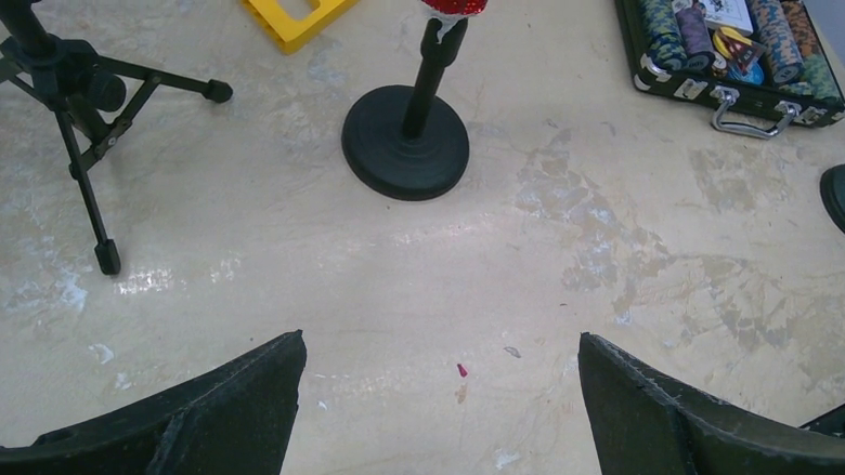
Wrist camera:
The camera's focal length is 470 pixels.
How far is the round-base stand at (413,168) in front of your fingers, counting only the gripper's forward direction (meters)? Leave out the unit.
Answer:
0.233
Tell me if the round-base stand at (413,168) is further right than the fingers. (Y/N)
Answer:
N
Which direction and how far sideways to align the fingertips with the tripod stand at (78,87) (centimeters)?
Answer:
21.0 to the left
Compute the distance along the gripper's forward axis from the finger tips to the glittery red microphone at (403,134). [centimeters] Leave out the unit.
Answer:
25.7
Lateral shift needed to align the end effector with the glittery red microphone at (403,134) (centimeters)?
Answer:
4.4 to the left
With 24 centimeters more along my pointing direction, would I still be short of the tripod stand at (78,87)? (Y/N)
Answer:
N
